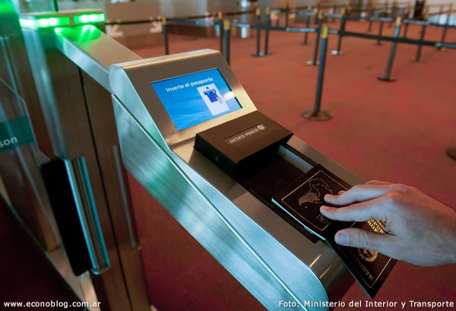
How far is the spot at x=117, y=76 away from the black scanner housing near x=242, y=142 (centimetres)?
22 centimeters

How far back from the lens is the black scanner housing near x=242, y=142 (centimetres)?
66 centimeters

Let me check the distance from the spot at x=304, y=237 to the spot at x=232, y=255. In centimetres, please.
12 centimeters

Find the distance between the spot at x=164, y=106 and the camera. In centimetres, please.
68 centimeters

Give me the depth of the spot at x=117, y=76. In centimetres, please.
67 centimeters

